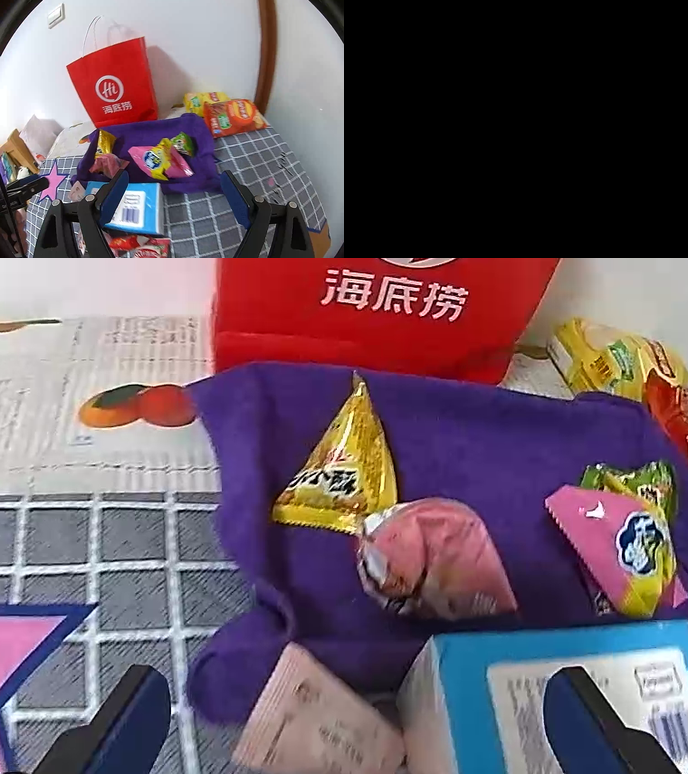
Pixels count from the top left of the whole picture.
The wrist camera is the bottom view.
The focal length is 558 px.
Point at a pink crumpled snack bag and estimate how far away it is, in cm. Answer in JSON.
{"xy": [440, 562], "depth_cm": 26.3}
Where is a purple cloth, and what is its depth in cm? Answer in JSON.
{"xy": [457, 431], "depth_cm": 38.5}
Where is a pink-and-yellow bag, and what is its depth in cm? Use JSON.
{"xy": [628, 549], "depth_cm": 27.9}
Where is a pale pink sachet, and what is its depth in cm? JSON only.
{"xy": [316, 732], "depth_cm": 20.7}
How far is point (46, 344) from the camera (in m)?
0.370
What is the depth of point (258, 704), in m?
0.204
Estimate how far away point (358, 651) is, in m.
0.233
